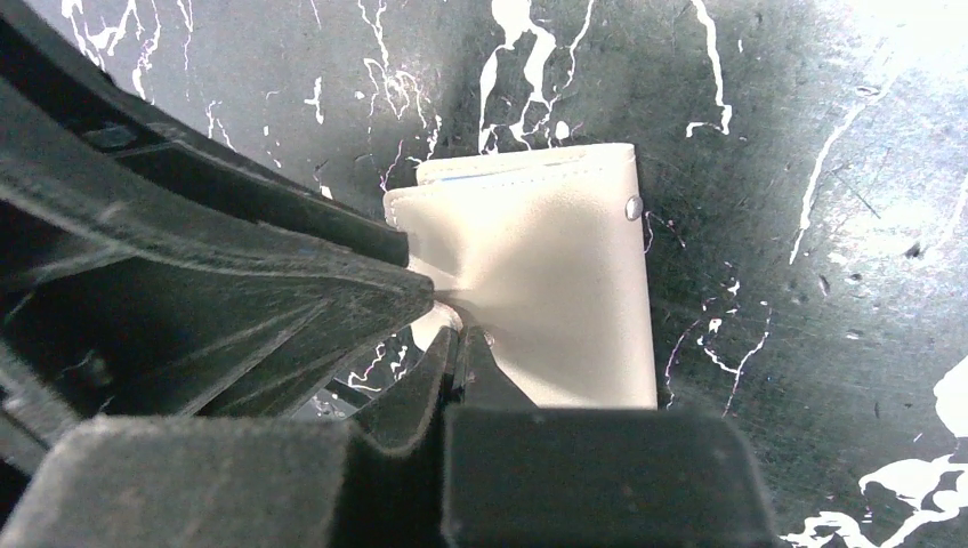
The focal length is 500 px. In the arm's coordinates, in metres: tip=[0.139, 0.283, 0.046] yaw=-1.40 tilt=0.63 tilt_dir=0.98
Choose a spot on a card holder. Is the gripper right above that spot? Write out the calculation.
Card holder: pixel (513, 219)
Spot straight below the gripper: (476, 320)
Offset right in the image ≈ 0.011 m
Offset up in the image ≈ 0.035 m
Image right, in the arm's axes = (cos(yaw), sin(yaw)) = (cos(-1.40), sin(-1.40)) = (0.170, -0.985)
Image up, in the arm's axes = (-sin(yaw), cos(yaw)) = (0.985, 0.170)
Move = offset right · image right + offset up · image up = 0.011 · (0.170, -0.985) + 0.035 · (0.985, 0.170) = (0.036, -0.005) m
Target = tip + move = (0.139, 0.283) + (0.036, -0.005) = (0.175, 0.278) m
Distance to move = √(0.036² + (-0.005)²) = 0.036 m
Lined up (within 0.02 m)? 0.036 ≥ 0.02, so no
